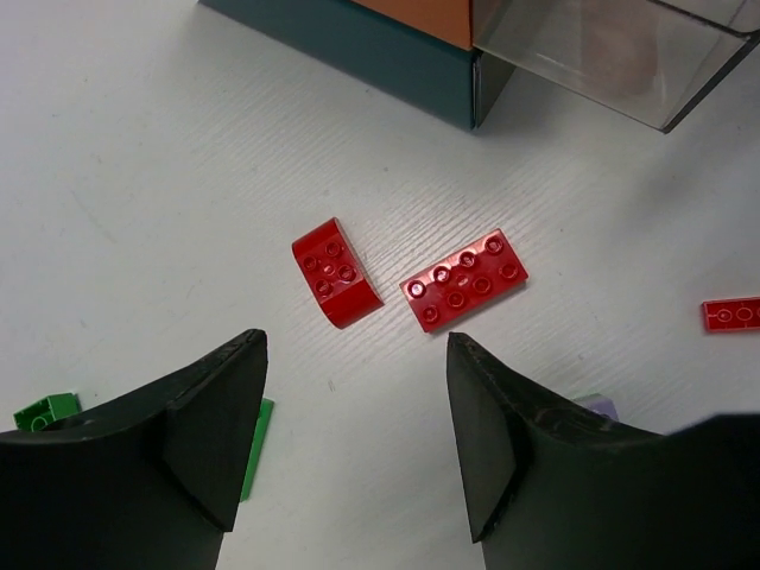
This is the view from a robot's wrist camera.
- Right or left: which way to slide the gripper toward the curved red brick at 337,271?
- left
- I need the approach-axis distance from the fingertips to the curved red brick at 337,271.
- 9.8 cm
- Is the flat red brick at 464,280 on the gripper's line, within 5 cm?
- no
